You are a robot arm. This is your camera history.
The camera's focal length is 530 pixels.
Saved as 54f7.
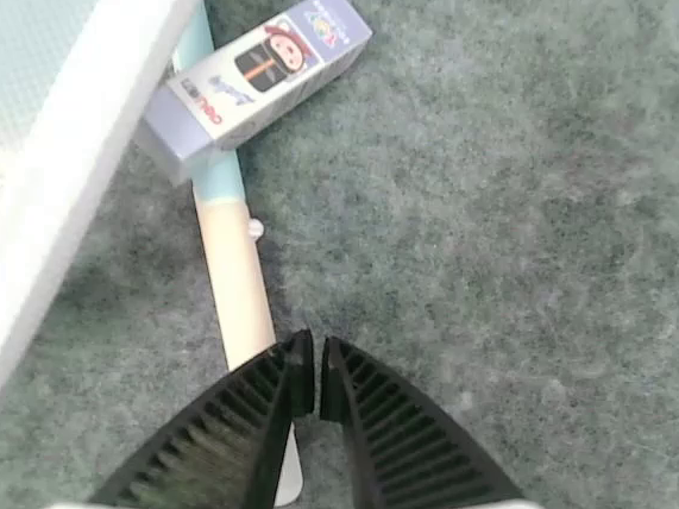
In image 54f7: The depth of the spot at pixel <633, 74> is 15.3 centimetres.
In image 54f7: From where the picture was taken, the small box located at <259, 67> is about 12.6 centimetres away.
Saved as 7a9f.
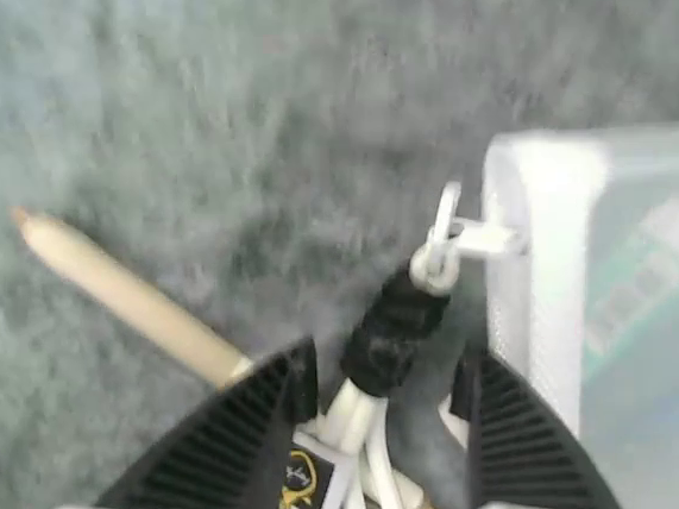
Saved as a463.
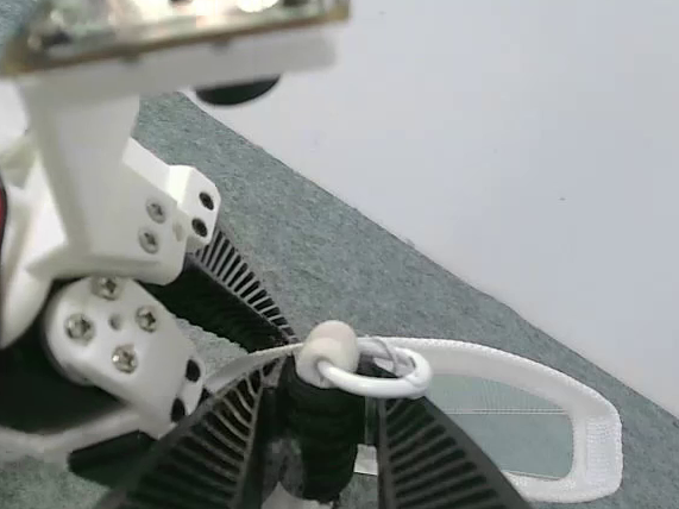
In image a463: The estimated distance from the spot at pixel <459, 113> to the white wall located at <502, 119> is 4.2 centimetres.
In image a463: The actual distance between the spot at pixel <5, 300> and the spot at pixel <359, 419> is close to 7.3 centimetres.
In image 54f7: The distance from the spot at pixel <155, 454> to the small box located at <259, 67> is 8.6 centimetres.
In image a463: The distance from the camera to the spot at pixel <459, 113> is 52.5 centimetres.
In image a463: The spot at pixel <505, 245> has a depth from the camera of 56.5 centimetres.
